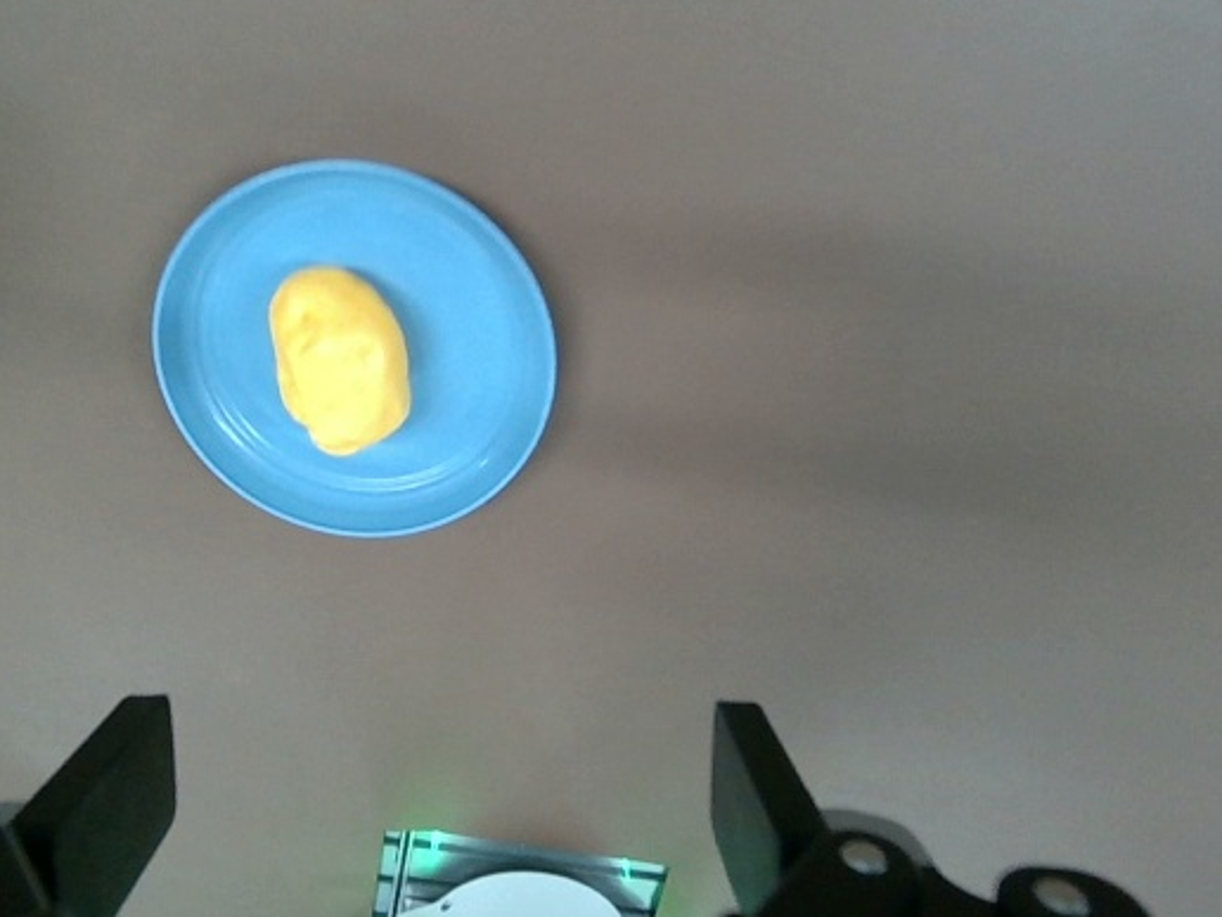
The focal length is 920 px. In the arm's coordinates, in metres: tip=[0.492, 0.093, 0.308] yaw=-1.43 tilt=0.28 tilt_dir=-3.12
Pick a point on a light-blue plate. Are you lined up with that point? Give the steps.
Light-blue plate: pixel (455, 283)
Spot straight below the gripper: (504, 272)
Gap right in the picture ≈ -0.024 m
Gap up in the picture ≈ -0.007 m
Picture right, in the arm's axes = (cos(yaw), sin(yaw)) = (cos(-1.43), sin(-1.43)) = (0.140, -0.990)
Picture up, in the arm's axes = (-sin(yaw), cos(yaw)) = (0.990, 0.140)
Move = gap right * picture right + gap up * picture up = -0.024 * (0.140, -0.990) + (-0.007) * (0.990, 0.140) = (-0.010, 0.023) m
Goal = tip + move = (0.492, 0.093) + (-0.010, 0.023) = (0.482, 0.116) m
Length of the move = sqrt((-0.010)^2 + 0.023^2) = 0.025 m
Lined up (within 0.02 m)? 0.025 >= 0.02, so no
